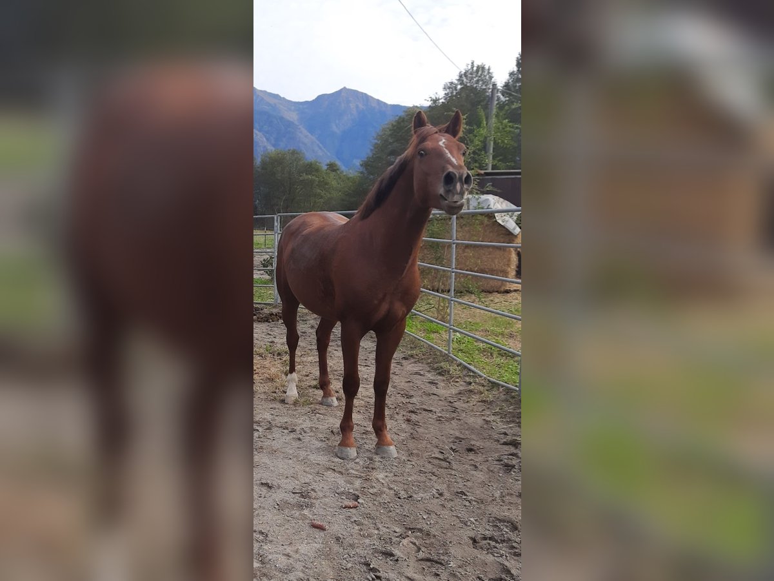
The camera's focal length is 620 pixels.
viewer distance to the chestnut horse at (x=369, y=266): 3575 millimetres
